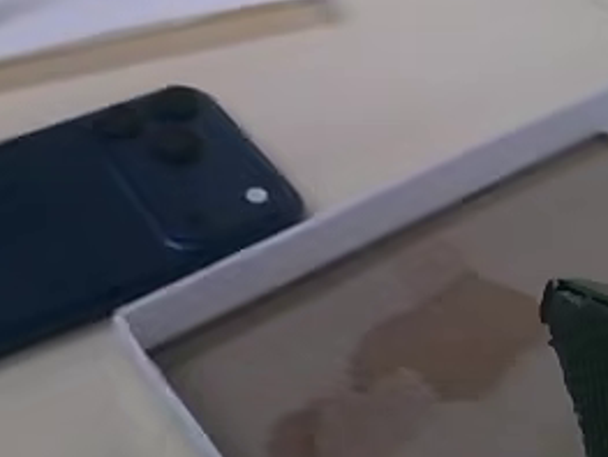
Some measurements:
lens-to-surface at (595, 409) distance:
9.7 cm.
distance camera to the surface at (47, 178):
26.3 cm.
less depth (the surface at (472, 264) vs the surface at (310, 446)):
The surface at (310, 446).
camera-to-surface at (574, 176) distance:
27.5 cm.
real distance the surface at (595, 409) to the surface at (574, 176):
18.7 cm.
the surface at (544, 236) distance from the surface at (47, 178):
14.0 cm.
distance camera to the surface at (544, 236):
25.8 cm.
